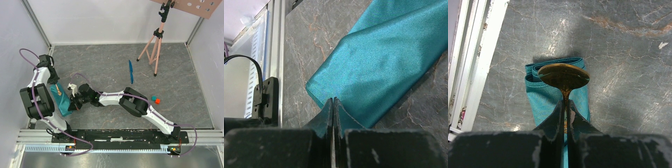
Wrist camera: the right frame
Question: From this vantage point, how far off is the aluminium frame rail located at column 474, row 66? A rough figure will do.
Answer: 24 cm

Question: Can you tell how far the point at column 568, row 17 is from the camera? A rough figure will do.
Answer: 17 cm

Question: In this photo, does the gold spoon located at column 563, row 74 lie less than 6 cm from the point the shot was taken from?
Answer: no

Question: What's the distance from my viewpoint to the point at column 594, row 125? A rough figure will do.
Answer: 23 cm

